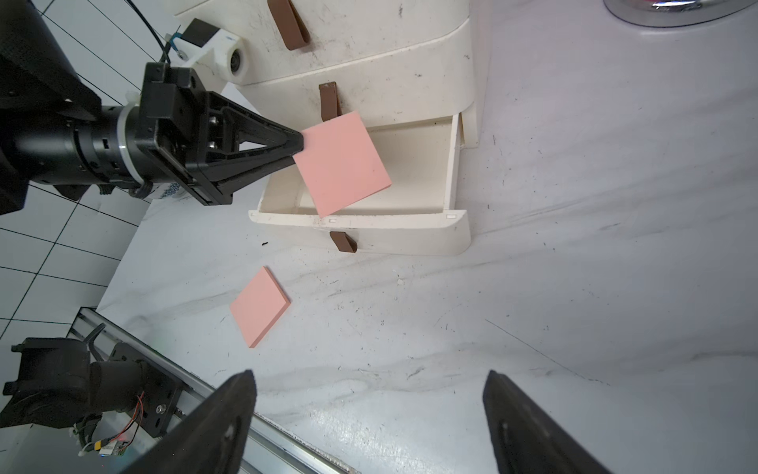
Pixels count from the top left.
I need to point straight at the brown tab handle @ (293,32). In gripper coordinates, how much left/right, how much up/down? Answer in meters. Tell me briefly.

Go 0.066 m to the left and 0.133 m up.

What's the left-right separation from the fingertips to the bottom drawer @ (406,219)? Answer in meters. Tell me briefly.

That's 0.034 m to the right.

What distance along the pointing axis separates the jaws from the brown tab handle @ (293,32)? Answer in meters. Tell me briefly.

The brown tab handle @ (293,32): 0.210 m.

